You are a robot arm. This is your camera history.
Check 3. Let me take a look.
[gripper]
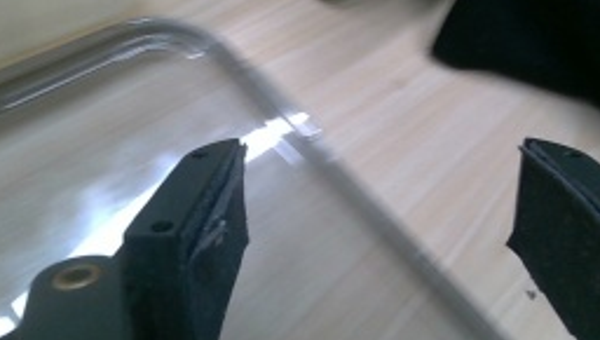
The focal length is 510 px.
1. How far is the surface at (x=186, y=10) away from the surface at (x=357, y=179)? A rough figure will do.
The straight-line distance between the surface at (x=186, y=10) and the surface at (x=357, y=179) is 0.10 m.
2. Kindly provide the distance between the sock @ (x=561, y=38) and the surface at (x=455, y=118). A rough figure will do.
As the crow flies, the sock @ (x=561, y=38) to the surface at (x=455, y=118) is 0.10 m.
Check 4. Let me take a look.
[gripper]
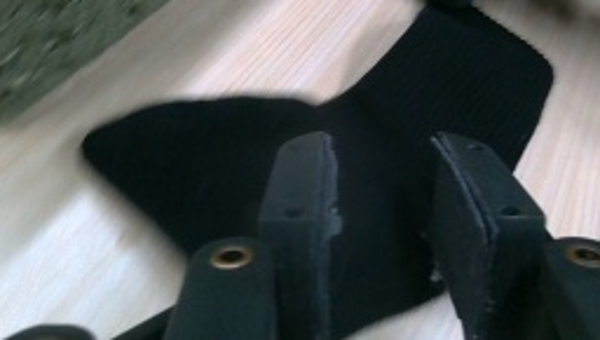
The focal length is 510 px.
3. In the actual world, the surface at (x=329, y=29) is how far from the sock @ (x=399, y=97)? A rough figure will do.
Between the surface at (x=329, y=29) and the sock @ (x=399, y=97), the distance is 0.04 m.
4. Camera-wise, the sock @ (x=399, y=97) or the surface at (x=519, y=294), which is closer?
In this photo, of the sock @ (x=399, y=97) and the surface at (x=519, y=294), the one closer to the camera is the surface at (x=519, y=294).
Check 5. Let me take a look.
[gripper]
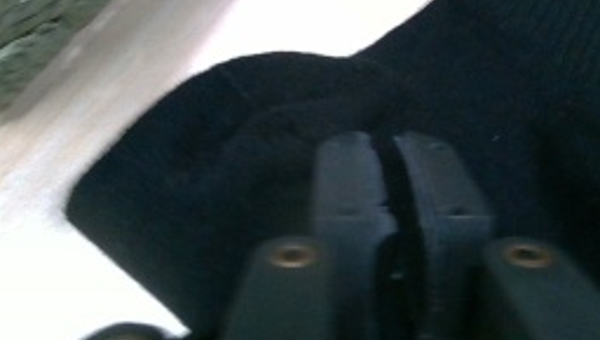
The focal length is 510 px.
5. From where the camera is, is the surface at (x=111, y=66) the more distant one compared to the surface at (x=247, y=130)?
Yes.
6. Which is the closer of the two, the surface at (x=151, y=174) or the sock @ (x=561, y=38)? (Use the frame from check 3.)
Of the surface at (x=151, y=174) and the sock @ (x=561, y=38), the camera is closer to the surface at (x=151, y=174).
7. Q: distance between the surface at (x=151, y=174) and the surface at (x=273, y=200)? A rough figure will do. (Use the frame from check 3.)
The distance from the surface at (x=151, y=174) to the surface at (x=273, y=200) is 0.04 m.
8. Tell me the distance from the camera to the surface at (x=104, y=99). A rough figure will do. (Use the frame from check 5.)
Relative to the camera, the surface at (x=104, y=99) sits at a depth of 0.12 m.
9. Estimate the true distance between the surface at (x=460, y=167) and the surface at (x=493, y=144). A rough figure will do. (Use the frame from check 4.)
From the surface at (x=460, y=167) to the surface at (x=493, y=144) it is 0.13 m.
